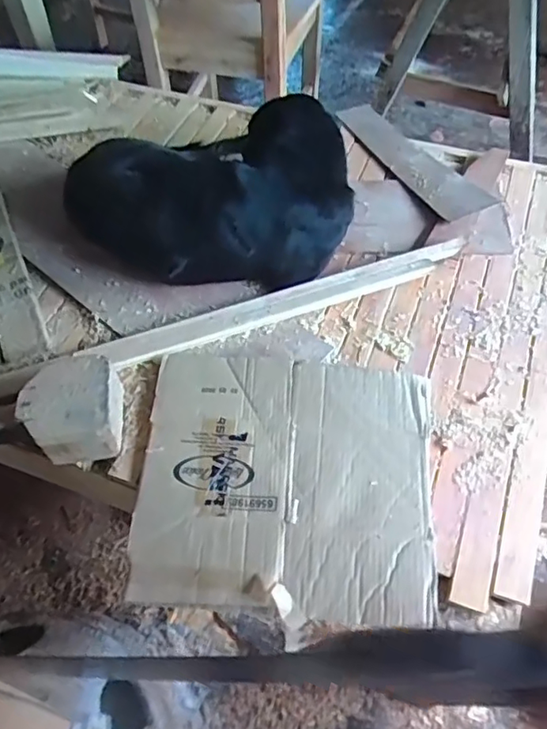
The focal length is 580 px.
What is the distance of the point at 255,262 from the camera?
0.905 m

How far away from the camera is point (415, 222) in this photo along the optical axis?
41.23 inches

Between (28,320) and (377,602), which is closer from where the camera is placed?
(377,602)

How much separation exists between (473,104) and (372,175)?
72.6cm

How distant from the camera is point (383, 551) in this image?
0.707 meters

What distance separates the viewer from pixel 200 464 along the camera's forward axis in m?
0.778

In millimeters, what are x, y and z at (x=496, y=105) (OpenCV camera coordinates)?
(616, -714, 1596)

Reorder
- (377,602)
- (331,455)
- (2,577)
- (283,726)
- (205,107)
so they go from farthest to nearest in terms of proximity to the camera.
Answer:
(205,107)
(2,577)
(283,726)
(331,455)
(377,602)

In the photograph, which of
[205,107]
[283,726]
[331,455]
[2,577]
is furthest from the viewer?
[205,107]

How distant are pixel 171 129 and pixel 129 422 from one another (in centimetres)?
74.6

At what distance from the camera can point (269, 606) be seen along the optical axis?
0.679 metres

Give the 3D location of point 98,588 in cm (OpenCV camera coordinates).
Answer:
(-33.6, 43.1, 111.2)

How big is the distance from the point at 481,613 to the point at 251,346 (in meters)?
0.475

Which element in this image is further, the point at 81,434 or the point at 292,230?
the point at 292,230

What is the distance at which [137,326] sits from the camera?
926 millimetres

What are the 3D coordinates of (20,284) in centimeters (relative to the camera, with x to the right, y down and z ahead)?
(-42.5, -13.5, 97.1)

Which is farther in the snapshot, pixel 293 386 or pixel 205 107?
pixel 205 107

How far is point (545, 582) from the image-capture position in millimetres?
1117

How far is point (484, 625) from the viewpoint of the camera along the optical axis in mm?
681

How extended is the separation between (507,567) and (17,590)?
899mm

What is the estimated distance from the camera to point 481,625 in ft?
2.232

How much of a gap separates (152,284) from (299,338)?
0.267 meters

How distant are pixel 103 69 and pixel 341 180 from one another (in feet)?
2.527
